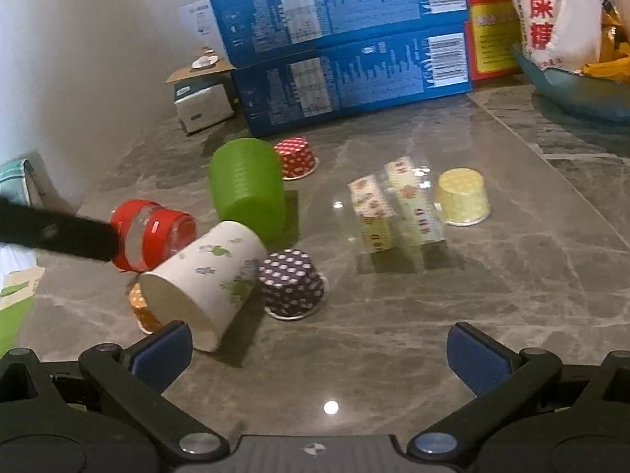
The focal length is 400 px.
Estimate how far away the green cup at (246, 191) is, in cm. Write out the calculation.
True size ≈ 6.3 cm
Edge pixels: (211, 196), (283, 187)
Size in the image = √((283 - 211)² + (196 - 187)²) = 73 px
Distance from the camera = focal length × true size / size in the image = 400 × 6.3 / 73 = 34.5 cm
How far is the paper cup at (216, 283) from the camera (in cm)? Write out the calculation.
True size ≈ 5.5 cm
Edge pixels: (176, 254), (243, 304)
Size in the image = √((243 - 176)² + (304 - 254)²) = 84 px
Distance from the camera = focal length × true size / size in the image = 400 × 5.5 / 84 = 26.2 cm
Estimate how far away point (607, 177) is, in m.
0.309
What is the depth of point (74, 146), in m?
0.681
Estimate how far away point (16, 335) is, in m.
0.319
